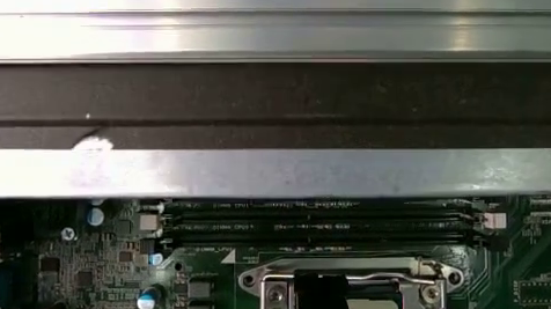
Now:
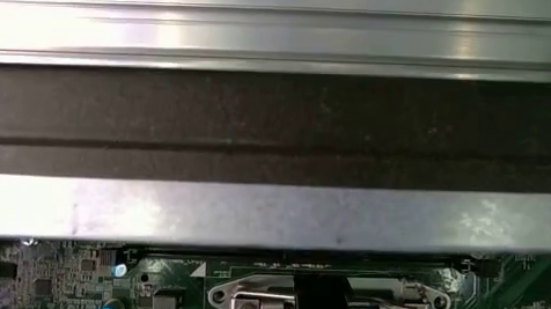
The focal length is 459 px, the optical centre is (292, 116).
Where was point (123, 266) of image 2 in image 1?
[159, 255]
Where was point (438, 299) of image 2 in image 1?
[452, 274]
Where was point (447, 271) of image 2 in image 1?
[460, 248]
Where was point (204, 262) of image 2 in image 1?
[233, 248]
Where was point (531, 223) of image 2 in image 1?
[536, 171]
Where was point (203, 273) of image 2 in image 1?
[233, 259]
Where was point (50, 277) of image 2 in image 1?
[90, 269]
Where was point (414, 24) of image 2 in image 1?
[418, 20]
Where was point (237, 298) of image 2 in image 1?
[266, 280]
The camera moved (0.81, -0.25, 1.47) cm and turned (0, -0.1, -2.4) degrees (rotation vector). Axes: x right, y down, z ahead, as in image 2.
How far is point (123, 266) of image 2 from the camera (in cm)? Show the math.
Match in image 1: (159, 255)
Lens distortion: small
Corrected for the turn = (159, 255) rotated by (0, 0.1, 2.4) degrees = (154, 249)
Shift in x = 154 - 123 = 31 px
Pixels from centre = 154 - 292 = -138 px
Depth = (focal length · move right - pixels from centre · move ahead) / shift = (459 · 0.81 - (-138) · 1.47) / 31 = (371.79 - (-202.86)) / 31 = 574.65 / 31 = 18.5 cm
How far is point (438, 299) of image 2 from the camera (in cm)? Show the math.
Match in image 1: (452, 274)
Lens distortion: small
Corrected for the turn = (452, 274) rotated by (0, 0.1, 2.4) degrees = (446, 281)
Shift in y = 281 - 299 = -18 px
Pixels from centre = 281 - 116 = 165 px
Depth = (focal length · move down - pixels from centre · move ahead) / shift = (459 · (-0.25) - 165 · 1.47) / (-18) = (-114.75 - 242.55) / (-18) = -357.3 / (-18) = 19.9 cm
